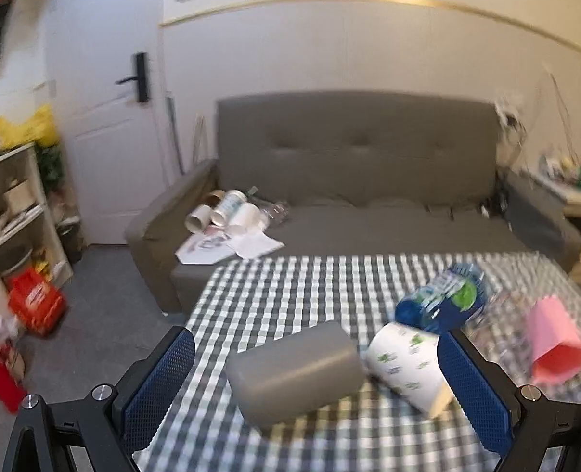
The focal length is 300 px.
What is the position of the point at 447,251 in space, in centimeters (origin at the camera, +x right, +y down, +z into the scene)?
(46.9, 4.4, 80.2)

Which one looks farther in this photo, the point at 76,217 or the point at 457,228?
the point at 76,217

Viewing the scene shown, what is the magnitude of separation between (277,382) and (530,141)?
149.7 cm

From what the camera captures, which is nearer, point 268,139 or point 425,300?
point 425,300

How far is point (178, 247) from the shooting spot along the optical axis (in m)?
0.953

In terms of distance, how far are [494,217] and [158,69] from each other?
5.259 feet

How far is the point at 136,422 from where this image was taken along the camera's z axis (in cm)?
6.2

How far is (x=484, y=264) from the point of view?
391mm

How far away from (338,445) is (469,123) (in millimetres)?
1193

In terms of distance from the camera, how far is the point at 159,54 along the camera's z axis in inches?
43.53

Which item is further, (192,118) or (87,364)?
(192,118)

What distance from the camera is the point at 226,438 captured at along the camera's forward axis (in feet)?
0.697

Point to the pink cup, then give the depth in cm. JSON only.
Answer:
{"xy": [553, 341], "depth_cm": 18.7}

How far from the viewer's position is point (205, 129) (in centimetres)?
125.5

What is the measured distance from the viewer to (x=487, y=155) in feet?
3.231

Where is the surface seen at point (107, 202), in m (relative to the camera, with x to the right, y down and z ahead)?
(-1.105, -0.208, 1.531)

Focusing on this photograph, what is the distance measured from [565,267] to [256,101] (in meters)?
1.252

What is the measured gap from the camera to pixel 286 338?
0.235 m

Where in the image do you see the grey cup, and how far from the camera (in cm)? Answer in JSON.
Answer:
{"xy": [295, 371], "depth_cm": 20.7}
